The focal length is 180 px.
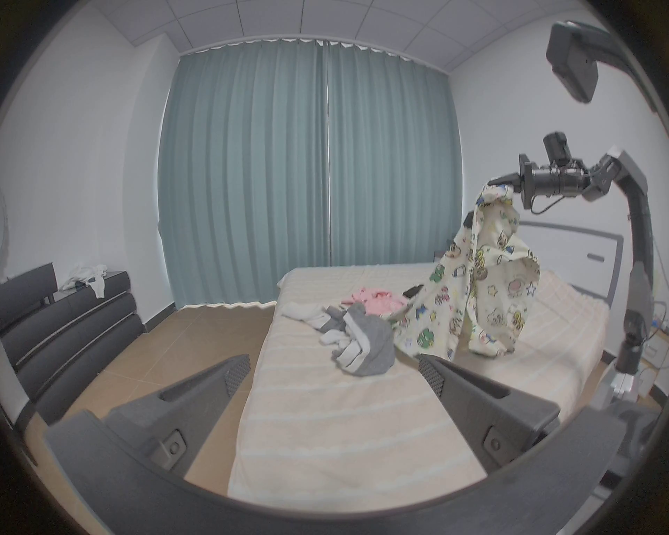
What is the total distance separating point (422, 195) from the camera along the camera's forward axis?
5.841ft

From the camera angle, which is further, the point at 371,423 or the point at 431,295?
the point at 431,295

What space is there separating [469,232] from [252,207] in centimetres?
161.1

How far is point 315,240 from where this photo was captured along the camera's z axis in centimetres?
164.2

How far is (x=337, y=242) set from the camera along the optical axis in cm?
171.0

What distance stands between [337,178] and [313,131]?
496 mm

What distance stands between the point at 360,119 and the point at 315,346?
196.2cm

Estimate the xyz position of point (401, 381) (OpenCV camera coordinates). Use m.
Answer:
(0.159, 0.266, 0.365)

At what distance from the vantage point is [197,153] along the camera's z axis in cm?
123.2

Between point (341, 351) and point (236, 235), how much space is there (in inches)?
59.27

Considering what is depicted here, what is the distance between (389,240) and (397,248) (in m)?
0.132

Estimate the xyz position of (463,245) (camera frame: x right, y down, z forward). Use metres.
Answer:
(0.280, -0.048, 0.336)

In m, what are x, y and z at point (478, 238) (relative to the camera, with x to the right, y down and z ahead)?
(0.303, -0.061, 0.314)

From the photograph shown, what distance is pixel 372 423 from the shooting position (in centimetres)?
26.8

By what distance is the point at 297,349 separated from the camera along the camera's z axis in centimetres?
50.3

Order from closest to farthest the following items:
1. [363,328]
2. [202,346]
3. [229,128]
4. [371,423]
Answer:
[371,423] → [363,328] → [202,346] → [229,128]

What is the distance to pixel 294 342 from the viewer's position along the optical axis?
53.3 centimetres

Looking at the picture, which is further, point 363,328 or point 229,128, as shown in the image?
point 229,128

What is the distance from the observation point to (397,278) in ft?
3.739

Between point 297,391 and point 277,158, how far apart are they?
5.551ft

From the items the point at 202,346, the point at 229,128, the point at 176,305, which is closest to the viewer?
the point at 202,346

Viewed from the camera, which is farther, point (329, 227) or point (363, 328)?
point (329, 227)

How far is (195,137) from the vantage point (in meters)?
1.185
